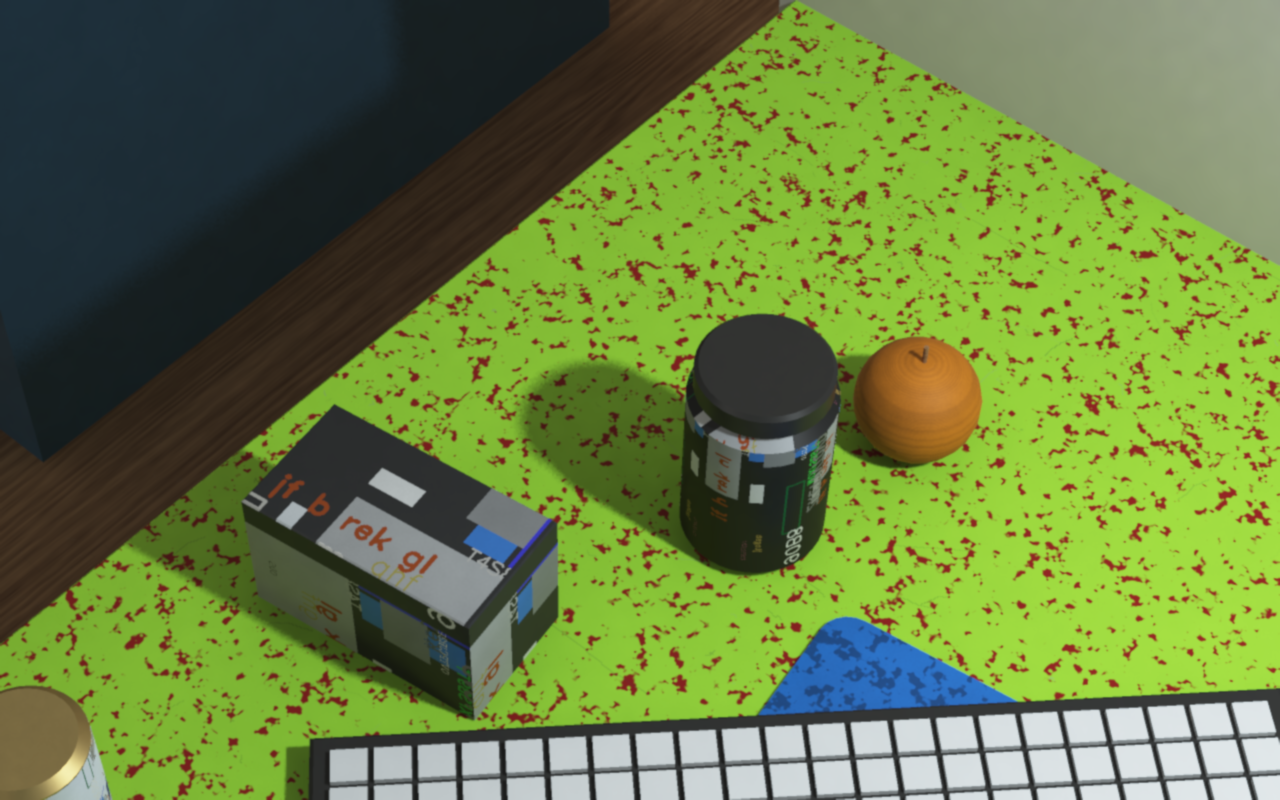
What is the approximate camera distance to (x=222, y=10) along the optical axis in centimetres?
192.0

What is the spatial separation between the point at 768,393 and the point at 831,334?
0.185m

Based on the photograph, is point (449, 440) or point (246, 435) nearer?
point (449, 440)

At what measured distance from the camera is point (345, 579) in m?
1.029

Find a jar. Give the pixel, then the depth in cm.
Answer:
(758,442), 103.0 cm

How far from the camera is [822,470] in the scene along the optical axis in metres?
1.062

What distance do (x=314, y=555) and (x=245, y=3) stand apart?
100.7cm

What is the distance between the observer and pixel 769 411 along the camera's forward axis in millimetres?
1020

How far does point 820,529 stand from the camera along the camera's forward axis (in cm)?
110.7

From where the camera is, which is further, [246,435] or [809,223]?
[246,435]

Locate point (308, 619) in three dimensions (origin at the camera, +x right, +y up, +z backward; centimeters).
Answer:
(-15.2, -10.1, -107.8)

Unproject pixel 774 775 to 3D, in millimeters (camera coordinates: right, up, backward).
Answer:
(58, -162, -1015)

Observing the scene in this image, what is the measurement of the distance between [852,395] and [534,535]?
224mm

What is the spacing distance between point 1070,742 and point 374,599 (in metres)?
0.311

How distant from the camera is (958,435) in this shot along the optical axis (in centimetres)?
112.1

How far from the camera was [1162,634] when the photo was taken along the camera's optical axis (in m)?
1.089

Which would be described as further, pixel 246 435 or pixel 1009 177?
pixel 246 435

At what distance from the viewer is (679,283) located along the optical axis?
4.019ft
